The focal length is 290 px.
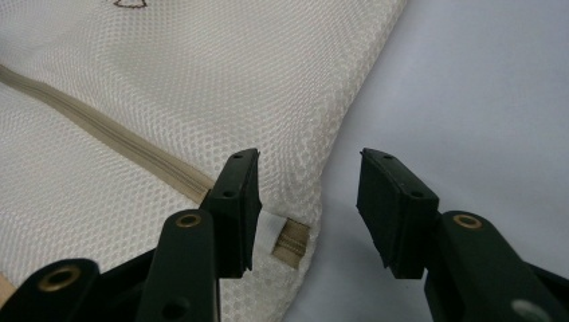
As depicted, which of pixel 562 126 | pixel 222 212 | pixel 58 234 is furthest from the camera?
pixel 58 234

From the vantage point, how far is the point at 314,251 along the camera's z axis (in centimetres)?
11.7

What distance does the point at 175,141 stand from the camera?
161 millimetres

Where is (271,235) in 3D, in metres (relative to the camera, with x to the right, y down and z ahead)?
(-0.005, 0.030, 0.118)

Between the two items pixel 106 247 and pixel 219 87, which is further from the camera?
pixel 219 87

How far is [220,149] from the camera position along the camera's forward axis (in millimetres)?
146

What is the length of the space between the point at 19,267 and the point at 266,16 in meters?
0.208

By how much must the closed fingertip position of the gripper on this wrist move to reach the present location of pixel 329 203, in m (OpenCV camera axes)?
(0.011, 0.012, 0.018)

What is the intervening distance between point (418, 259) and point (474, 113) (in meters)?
0.090

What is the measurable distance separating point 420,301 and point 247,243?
0.077 metres

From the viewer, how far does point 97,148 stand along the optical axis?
0.600 feet

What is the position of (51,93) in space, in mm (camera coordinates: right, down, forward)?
(-176, -51, 219)

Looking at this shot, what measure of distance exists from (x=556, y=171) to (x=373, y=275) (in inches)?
3.31

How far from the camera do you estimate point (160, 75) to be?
7.75 inches

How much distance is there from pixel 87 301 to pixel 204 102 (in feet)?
0.437

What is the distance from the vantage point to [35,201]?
176 millimetres

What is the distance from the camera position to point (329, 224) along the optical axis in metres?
0.121

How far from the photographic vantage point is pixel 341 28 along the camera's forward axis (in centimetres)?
16.5

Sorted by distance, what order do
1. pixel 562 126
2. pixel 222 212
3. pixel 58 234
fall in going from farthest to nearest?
1. pixel 58 234
2. pixel 562 126
3. pixel 222 212

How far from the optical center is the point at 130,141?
177 mm

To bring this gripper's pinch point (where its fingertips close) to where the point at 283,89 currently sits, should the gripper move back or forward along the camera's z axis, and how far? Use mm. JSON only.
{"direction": "forward", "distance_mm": 48}

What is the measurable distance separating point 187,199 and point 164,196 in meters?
0.015

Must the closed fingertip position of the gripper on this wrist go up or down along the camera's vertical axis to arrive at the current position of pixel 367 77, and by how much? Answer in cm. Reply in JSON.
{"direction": "up", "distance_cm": 5.0}

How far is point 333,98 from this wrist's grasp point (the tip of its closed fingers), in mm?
37

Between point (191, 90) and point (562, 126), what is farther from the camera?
point (191, 90)

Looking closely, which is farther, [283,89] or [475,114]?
[283,89]

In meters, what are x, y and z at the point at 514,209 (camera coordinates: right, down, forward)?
(0.090, 0.019, 0.113)
